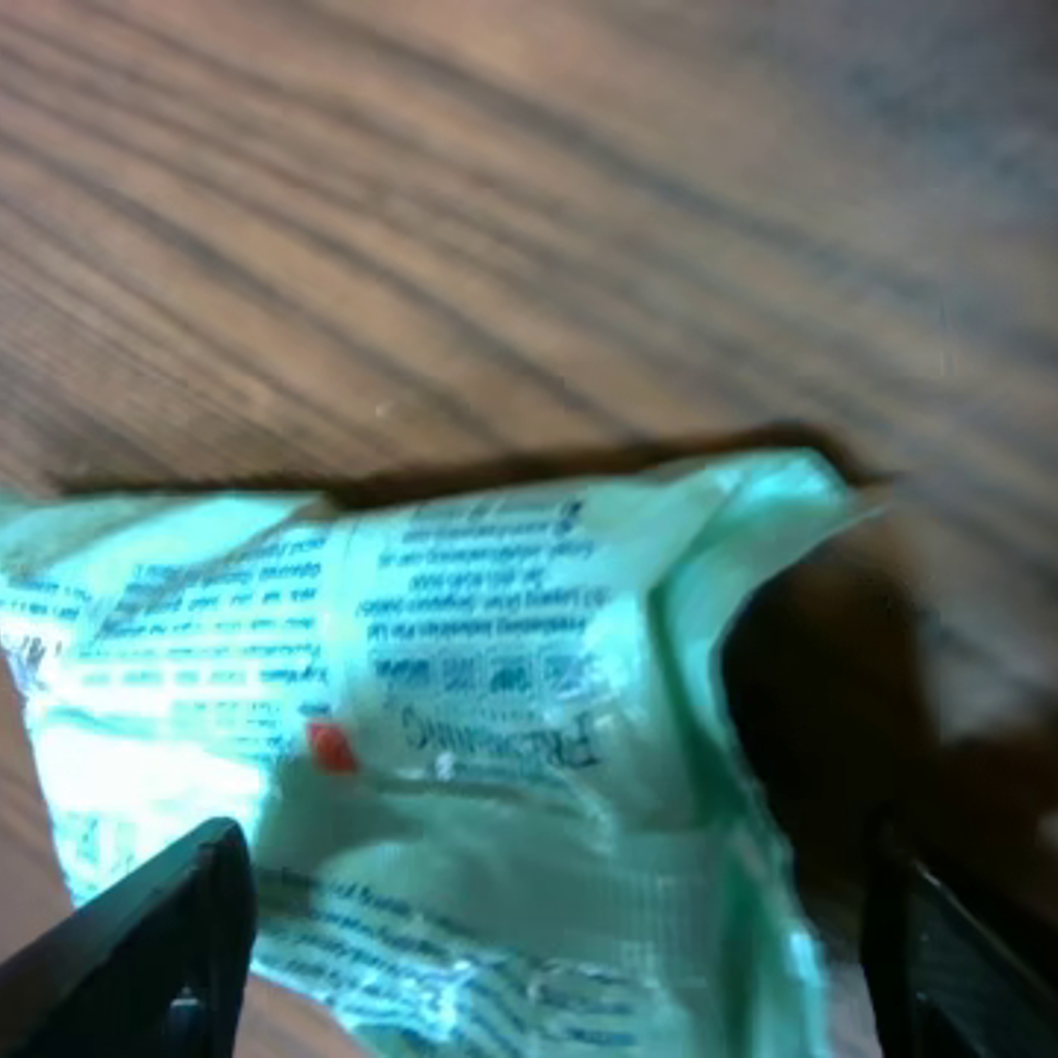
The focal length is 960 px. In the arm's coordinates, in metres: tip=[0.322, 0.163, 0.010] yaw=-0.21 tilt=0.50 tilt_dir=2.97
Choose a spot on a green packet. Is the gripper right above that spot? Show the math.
Green packet: at (409, 680)
Going straight down, the gripper lands at: (553, 875)
Gap right in the image ≈ -0.013 m
Gap up in the image ≈ 0.022 m
Image right, in the arm's axes = (cos(yaw), sin(yaw)) = (cos(-0.21), sin(-0.21)) = (0.978, -0.208)
Image up, in the arm's axes = (-sin(yaw), cos(yaw)) = (0.208, 0.978)
Move = gap right × image right + gap up × image up = -0.013 × (0.978, -0.208) + 0.022 × (0.208, 0.978) = (-0.008, 0.024) m
Target = tip + move = (0.322, 0.163) + (-0.008, 0.024) = (0.314, 0.187) m
Length of the move = √((-0.008)² + 0.024²) = 0.025 m
Lined up (within 0.02 m)? 0.025 ≥ 0.02, so no
